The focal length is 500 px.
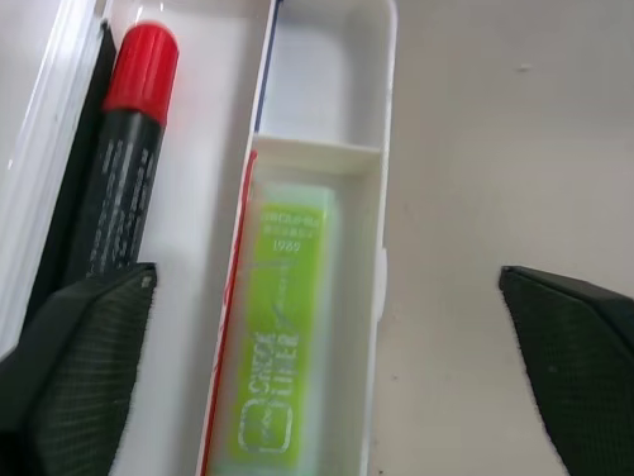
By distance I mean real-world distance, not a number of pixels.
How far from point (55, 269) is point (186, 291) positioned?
0.114 feet

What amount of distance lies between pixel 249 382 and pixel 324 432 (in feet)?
0.077

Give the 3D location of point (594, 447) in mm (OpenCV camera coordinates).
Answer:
(40, 30, 72)

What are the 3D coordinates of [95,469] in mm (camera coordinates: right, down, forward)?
(-32, 33, 70)

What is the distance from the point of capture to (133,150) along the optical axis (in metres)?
0.134

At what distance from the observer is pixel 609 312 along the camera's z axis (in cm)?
7.3

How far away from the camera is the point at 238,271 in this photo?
5.46 inches

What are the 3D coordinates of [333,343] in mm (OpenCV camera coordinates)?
(4, 29, 137)

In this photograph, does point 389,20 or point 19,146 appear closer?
point 19,146

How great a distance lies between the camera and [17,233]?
0.360 feet

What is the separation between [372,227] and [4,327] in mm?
96

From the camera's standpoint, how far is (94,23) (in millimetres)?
132

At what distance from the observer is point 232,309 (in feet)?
0.443

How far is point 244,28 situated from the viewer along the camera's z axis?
163 mm

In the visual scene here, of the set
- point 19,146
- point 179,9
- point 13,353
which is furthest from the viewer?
point 179,9

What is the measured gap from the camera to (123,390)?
0.267 feet

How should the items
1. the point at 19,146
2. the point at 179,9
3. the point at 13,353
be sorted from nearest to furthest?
the point at 13,353
the point at 19,146
the point at 179,9

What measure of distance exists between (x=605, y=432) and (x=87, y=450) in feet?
0.234

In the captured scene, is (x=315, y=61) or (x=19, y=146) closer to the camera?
(x=19, y=146)

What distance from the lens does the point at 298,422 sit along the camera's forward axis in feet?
0.424

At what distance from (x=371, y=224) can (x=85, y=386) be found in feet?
0.314

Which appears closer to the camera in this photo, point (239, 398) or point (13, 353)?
point (13, 353)

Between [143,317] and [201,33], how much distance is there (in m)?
0.105
